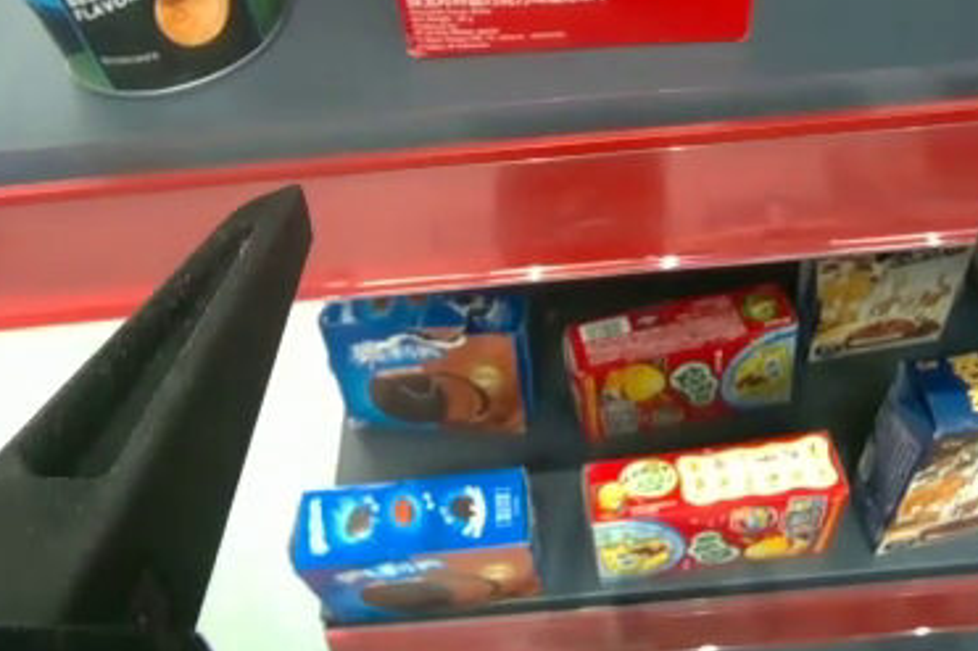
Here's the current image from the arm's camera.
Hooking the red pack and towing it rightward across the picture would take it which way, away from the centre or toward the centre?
away from the centre
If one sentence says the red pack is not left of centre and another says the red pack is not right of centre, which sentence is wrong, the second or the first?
the second
